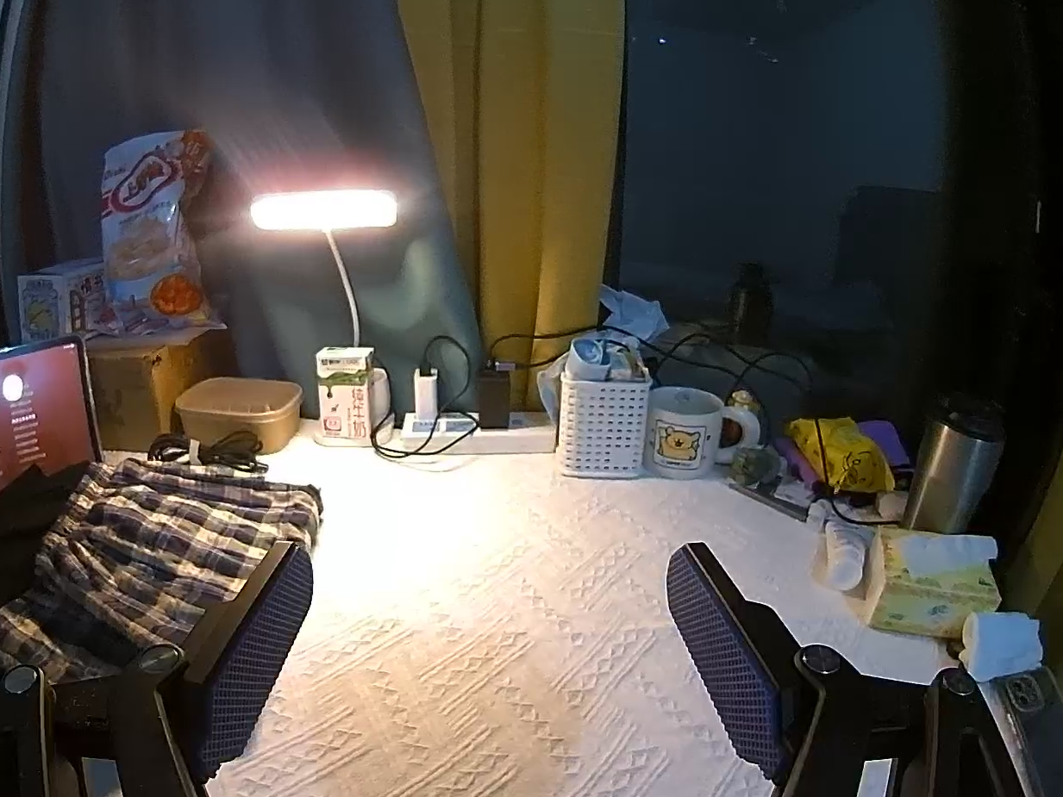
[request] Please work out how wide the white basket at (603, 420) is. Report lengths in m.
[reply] 0.095 metres
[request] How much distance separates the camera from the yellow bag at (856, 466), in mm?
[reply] 475 millimetres
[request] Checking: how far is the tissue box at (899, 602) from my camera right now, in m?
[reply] 0.301 metres
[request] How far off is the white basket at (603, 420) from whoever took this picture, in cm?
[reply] 56.5 centimetres
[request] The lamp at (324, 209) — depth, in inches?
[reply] 19.9 inches
